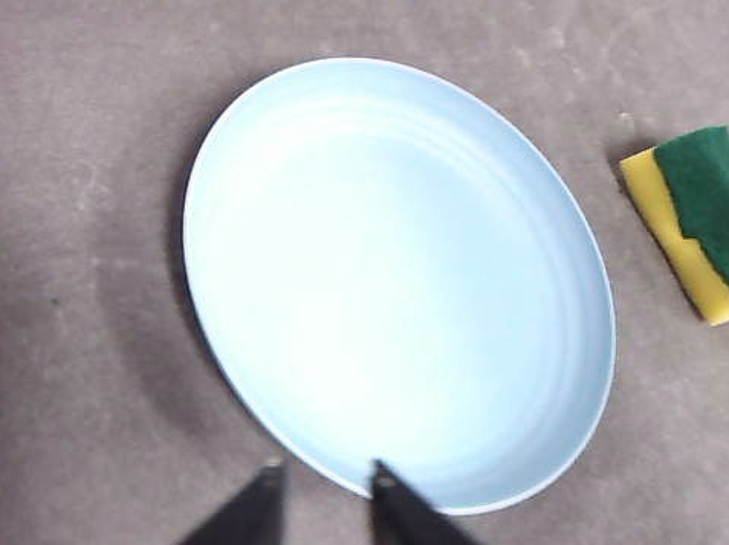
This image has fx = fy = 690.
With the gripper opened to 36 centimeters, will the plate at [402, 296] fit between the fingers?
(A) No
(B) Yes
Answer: B
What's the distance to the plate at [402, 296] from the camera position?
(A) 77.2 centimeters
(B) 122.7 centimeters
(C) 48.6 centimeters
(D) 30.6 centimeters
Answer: D
